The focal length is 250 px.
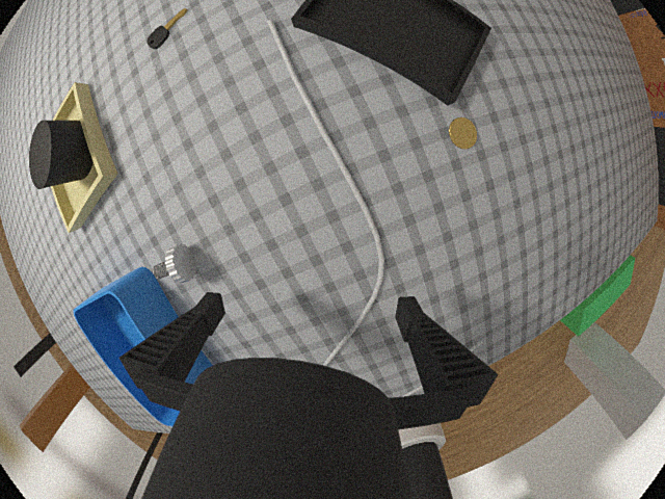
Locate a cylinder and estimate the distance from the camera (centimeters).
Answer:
(76, 158), 11.7 centimeters

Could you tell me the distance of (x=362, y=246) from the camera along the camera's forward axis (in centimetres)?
17.2

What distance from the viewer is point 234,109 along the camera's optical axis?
13.9cm

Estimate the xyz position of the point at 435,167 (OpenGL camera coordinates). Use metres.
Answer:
(0.071, 0.056, -0.153)

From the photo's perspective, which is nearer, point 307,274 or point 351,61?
point 351,61

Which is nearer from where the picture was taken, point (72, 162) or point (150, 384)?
point (150, 384)

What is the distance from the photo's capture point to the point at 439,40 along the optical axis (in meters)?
0.117

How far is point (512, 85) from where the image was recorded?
127mm

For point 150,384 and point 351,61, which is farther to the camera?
point 351,61

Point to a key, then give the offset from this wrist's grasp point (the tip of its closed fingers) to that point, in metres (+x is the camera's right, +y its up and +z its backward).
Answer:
[163,32], offset (-0.121, 0.206, 0.026)

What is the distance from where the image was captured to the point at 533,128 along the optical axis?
0.138 metres

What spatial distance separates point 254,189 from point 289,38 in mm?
111

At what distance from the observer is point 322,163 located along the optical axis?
0.502ft

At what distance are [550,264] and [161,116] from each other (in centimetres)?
37.0

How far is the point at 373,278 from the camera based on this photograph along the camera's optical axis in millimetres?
180

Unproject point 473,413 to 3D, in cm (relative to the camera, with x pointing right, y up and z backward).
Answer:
(122.2, -142.0, -155.5)

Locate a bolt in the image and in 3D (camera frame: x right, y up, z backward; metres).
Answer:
(177, 264), at (-0.111, -0.011, -0.151)

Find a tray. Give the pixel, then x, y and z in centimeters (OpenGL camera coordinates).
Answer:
(122, 334), at (-24.9, -10.0, -20.3)

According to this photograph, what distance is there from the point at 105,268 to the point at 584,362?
271.4 centimetres

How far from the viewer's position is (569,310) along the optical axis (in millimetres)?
200

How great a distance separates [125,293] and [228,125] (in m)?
0.150

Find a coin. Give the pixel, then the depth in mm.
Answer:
[462, 133], 142 mm
